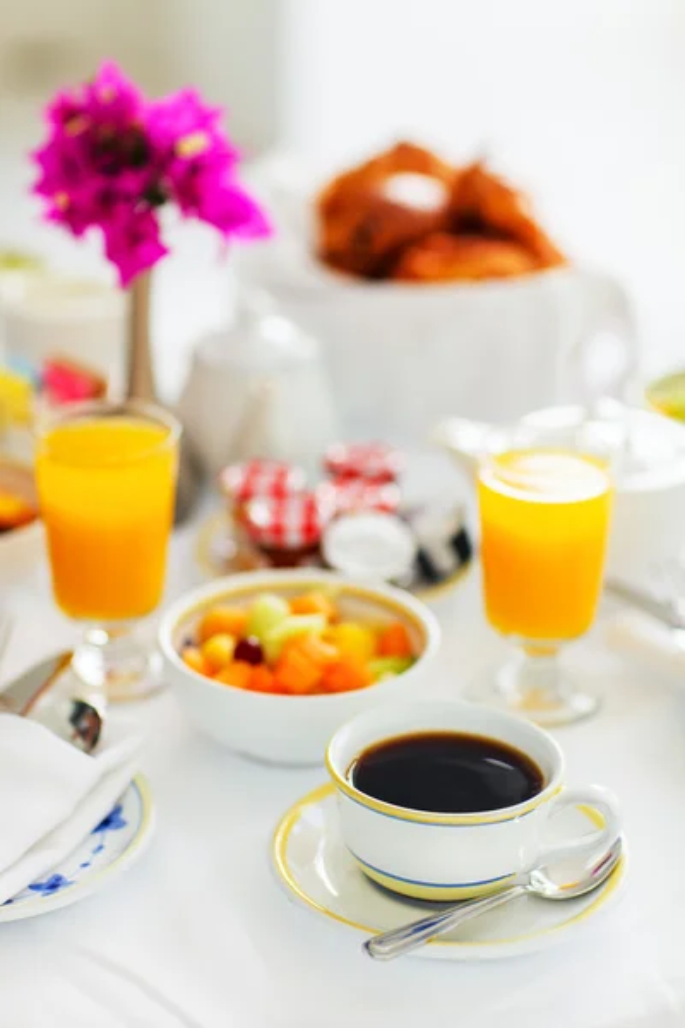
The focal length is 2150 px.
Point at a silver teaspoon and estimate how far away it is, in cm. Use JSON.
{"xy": [487, 903], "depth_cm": 87.6}
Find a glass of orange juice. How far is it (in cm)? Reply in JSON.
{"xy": [108, 531], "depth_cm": 110.2}
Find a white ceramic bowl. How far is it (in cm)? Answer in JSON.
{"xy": [290, 713], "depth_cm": 98.8}
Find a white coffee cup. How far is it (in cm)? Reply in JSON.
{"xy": [459, 835], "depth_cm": 87.1}
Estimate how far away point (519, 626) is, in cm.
108.6
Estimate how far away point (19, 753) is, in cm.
95.2
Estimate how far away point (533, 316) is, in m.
1.467
